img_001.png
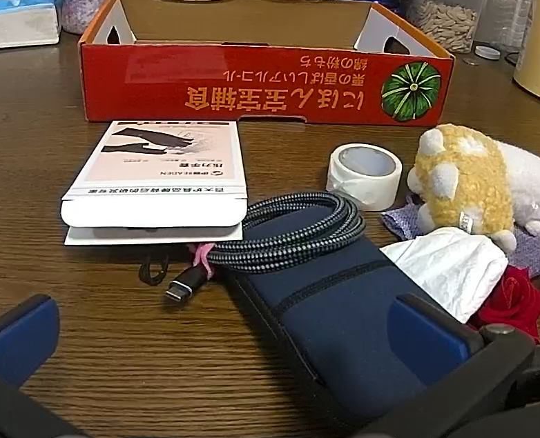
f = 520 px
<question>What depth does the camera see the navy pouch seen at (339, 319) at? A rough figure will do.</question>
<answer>214 mm</answer>
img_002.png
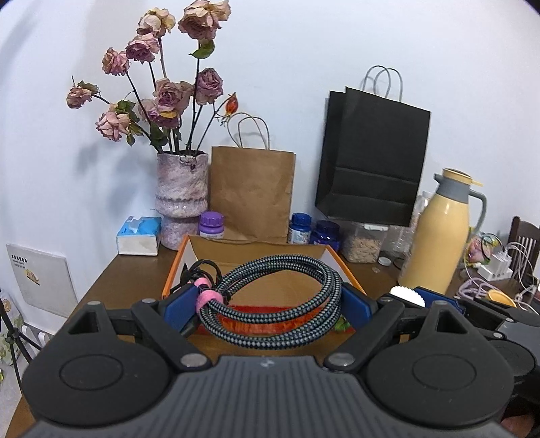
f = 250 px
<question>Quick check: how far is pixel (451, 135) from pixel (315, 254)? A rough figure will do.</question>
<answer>640 mm</answer>
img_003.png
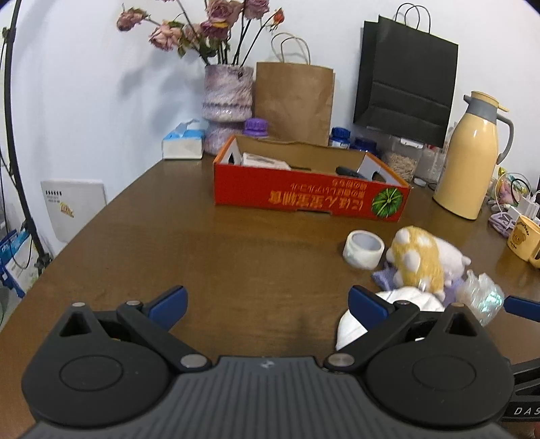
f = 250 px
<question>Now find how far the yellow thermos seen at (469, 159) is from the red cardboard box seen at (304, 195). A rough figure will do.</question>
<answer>425 mm</answer>
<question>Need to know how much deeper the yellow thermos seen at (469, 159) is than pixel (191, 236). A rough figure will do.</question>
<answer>109 mm</answer>
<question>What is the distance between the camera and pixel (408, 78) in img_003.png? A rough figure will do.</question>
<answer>496 mm</answer>
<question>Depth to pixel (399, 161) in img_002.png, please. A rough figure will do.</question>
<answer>565 mm</answer>
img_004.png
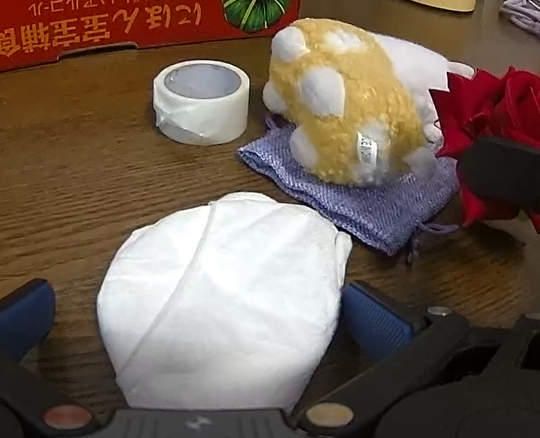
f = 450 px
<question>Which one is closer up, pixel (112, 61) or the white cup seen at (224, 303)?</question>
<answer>the white cup seen at (224, 303)</answer>
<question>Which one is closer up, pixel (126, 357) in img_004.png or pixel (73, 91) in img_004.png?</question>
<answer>pixel (126, 357) in img_004.png</answer>
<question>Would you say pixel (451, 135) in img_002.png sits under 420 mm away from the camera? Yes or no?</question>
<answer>no</answer>
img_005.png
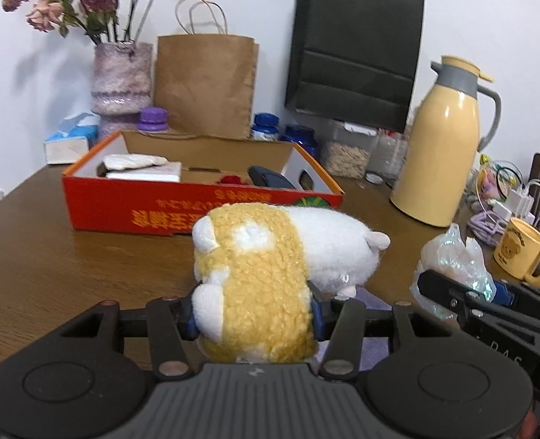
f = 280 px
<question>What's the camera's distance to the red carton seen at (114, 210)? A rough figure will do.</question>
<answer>280 mm</answer>
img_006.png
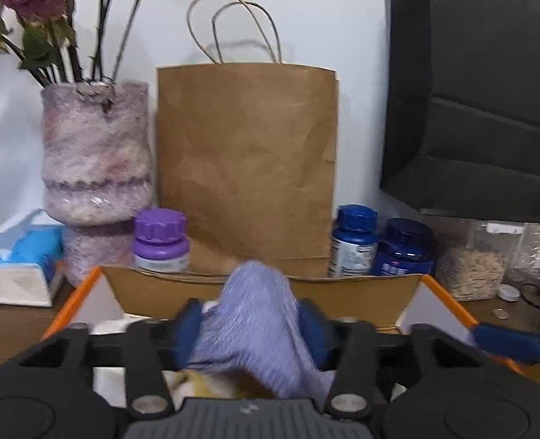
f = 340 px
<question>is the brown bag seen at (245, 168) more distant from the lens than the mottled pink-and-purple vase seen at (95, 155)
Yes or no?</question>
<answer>yes</answer>
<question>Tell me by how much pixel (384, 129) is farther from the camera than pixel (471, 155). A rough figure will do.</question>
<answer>92 mm</answer>
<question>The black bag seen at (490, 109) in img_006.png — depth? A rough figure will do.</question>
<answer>318 mm</answer>
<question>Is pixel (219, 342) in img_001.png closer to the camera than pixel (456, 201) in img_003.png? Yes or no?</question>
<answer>yes</answer>
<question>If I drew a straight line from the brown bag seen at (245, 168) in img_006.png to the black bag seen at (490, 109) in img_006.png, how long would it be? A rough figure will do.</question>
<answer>294 mm</answer>
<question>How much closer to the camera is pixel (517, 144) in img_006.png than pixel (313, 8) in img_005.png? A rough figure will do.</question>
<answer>95 mm</answer>
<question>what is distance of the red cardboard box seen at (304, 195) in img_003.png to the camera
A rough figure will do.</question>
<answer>385 mm</answer>
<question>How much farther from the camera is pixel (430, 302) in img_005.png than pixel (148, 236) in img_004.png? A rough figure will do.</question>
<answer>26 mm</answer>
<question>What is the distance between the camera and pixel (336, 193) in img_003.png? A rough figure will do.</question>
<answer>382 mm</answer>
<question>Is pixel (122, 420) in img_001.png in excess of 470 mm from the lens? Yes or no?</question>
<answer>no</answer>
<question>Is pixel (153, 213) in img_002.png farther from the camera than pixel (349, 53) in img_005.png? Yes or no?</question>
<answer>yes</answer>
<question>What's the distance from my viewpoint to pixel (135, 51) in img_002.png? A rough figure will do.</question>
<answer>306 mm</answer>
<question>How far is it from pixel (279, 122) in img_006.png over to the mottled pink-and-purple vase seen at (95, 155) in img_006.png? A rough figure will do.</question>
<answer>191 mm</answer>
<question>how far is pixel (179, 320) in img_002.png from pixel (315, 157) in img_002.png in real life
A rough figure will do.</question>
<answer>619 mm</answer>
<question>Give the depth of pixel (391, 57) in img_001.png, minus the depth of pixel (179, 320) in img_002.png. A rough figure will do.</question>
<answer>302 mm</answer>
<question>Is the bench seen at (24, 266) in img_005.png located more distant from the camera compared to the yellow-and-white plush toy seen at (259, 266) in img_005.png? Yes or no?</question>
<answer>yes</answer>
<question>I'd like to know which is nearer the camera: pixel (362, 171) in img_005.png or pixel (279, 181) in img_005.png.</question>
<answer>pixel (279, 181) in img_005.png</answer>
